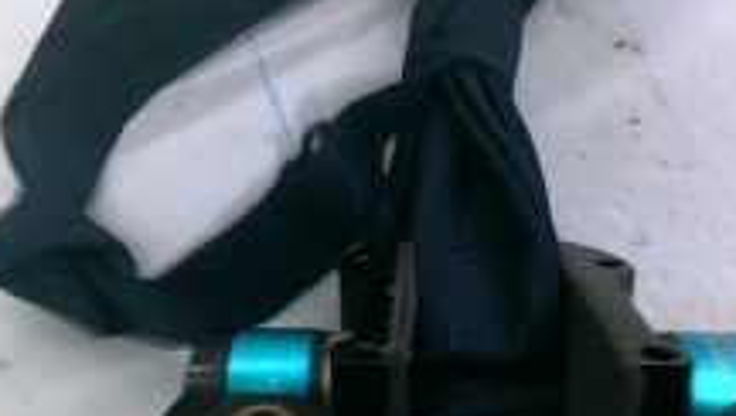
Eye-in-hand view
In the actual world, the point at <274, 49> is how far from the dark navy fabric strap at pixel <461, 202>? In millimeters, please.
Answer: 58 mm
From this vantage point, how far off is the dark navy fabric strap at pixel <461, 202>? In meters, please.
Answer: 0.097 m
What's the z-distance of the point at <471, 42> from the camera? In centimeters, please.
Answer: 9.9 cm
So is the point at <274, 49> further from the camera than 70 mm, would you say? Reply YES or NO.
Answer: YES
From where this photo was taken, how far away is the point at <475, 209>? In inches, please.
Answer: 3.8 in
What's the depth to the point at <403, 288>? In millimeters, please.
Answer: 87 mm
